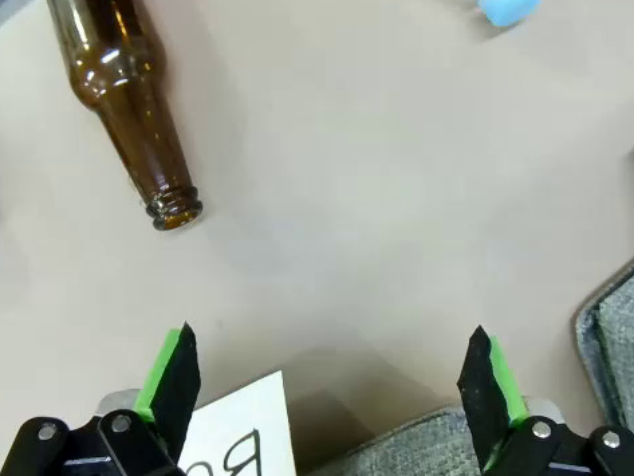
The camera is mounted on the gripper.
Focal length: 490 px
> camera to point (x=418, y=166) distance pls
I need it in cm.
Roughly 24.1 centimetres from the viewpoint.
> Give the depth of point (x=585, y=225) relative to the camera. I need it in cm.
I'd say 23.0 centimetres.
> Need depth of point (x=227, y=322) from the camera. I need it in cm.
Maybe 24.6 centimetres.
> What's the camera's distance to point (x=191, y=22), in cm?
I'd say 26.0 centimetres.
